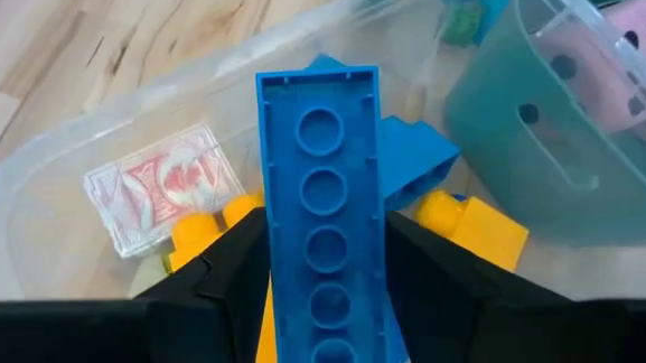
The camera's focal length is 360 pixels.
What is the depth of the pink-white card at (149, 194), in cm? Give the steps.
True size ≈ 8.9 cm
Endpoints: (102, 219), (224, 155)
Size in the image = √((224 − 102)² + (219 − 155)²) = 138 px
Depth = focal length × true size / size in the image = 360 × 8.9 / 138 = 23.2 cm
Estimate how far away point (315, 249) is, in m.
0.100
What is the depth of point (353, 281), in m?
0.100
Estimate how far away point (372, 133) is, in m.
0.099
